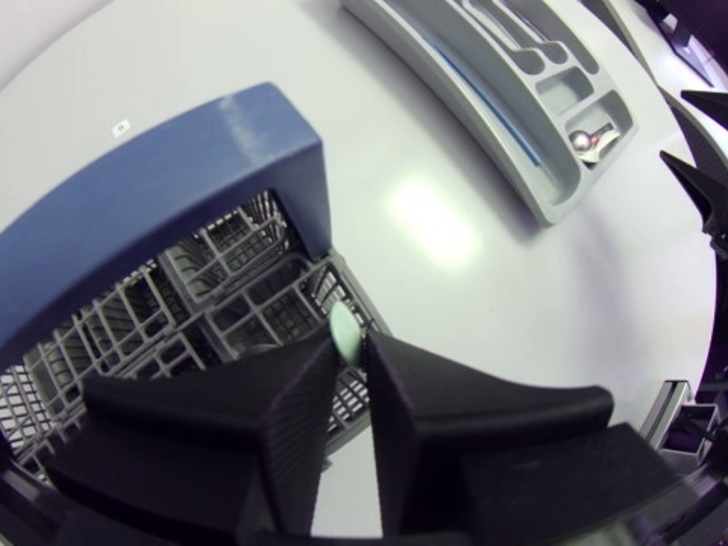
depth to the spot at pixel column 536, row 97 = 27 cm.
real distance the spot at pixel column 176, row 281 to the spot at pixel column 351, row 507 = 22 cm.
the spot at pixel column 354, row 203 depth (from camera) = 27 cm.
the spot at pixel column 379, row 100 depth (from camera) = 29 cm.
